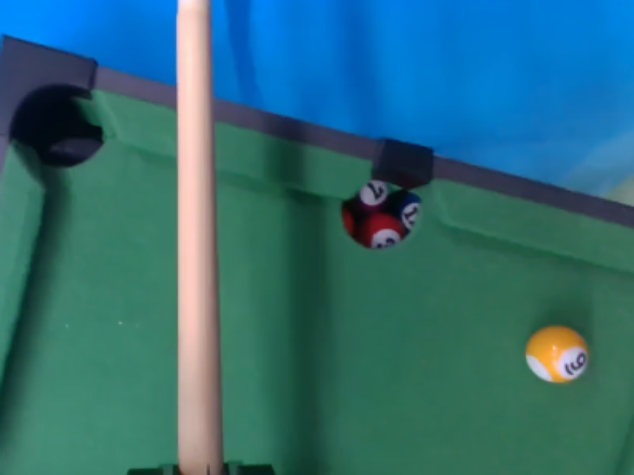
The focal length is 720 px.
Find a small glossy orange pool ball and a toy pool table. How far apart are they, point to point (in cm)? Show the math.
Small glossy orange pool ball: pixel (560, 356), depth ≈ 31.5 cm
Toy pool table: pixel (288, 396), depth ≈ 33.3 cm
Difference across the image ≈ 11.8 cm
Depth difference = 33.3 - 31.5 = 1.8 cm
Straight-line distance = √(difference across the image² + depth difference²) = √(11.8² + 1.8²) = 11.9 cm
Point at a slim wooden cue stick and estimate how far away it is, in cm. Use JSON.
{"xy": [194, 239], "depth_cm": 18.5}
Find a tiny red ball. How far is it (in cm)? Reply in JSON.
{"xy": [383, 221], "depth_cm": 35.2}
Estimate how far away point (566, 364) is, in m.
0.315
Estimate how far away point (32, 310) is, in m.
0.316
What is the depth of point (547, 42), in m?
0.376
